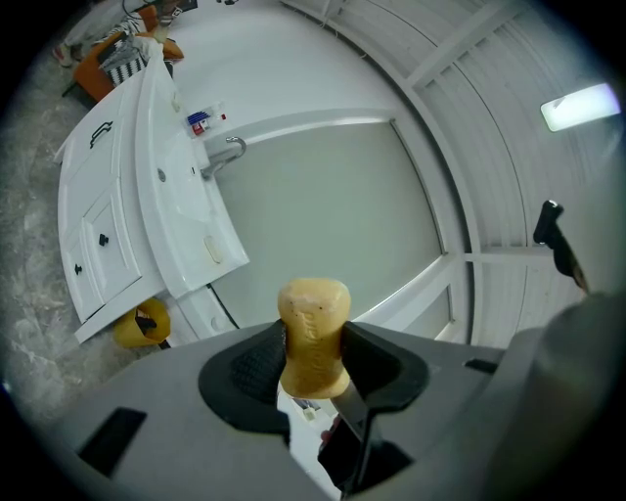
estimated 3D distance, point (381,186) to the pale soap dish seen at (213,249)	1.284 metres
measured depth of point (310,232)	0.994 metres
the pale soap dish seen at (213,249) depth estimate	0.461 metres
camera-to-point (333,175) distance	1.022 metres
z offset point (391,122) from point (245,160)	0.337 metres
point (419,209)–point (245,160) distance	1.596 metres
